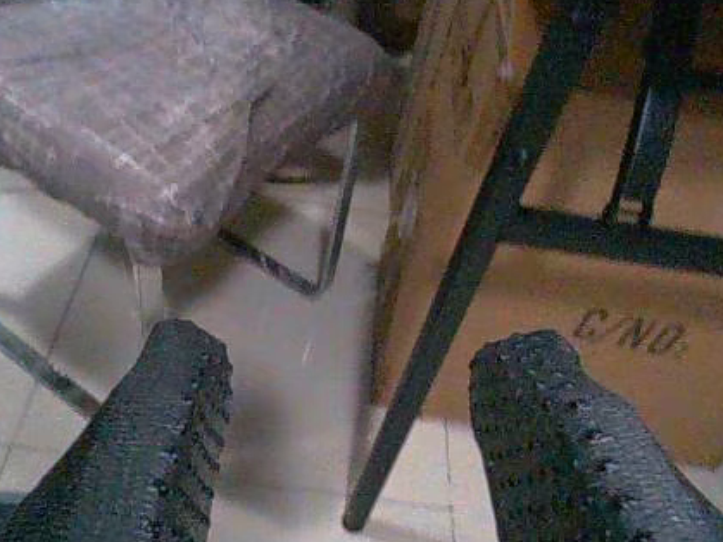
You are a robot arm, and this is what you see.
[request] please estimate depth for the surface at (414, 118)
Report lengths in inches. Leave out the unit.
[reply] 38.9
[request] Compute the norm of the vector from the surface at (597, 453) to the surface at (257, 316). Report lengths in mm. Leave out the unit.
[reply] 906
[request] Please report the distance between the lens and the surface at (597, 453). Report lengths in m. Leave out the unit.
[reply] 0.071
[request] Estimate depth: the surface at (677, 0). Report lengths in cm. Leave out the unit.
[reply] 44.4
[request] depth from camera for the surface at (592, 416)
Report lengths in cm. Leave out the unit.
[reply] 7.7
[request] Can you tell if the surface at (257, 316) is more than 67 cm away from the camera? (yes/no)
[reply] yes
